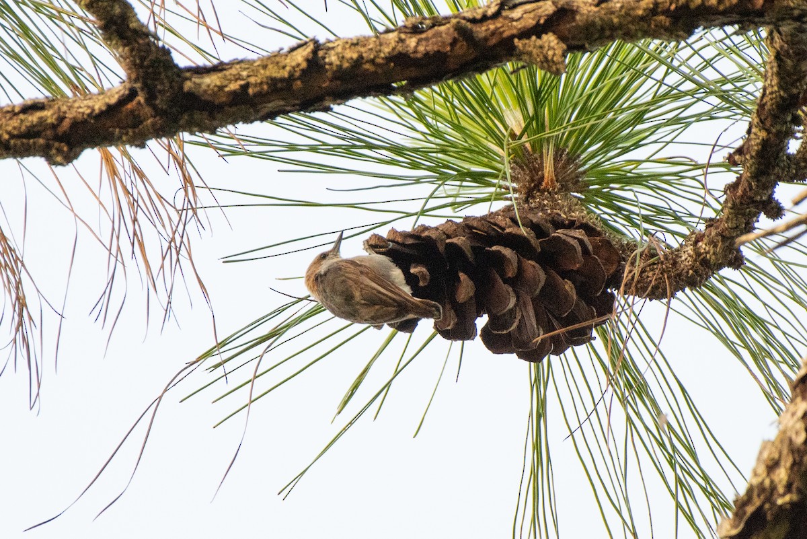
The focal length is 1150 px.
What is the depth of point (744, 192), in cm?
68.8
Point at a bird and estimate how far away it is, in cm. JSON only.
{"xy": [364, 289], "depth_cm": 74.5}
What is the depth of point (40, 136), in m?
0.607
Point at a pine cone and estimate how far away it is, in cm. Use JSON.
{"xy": [510, 278], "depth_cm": 77.8}
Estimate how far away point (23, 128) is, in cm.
60.7
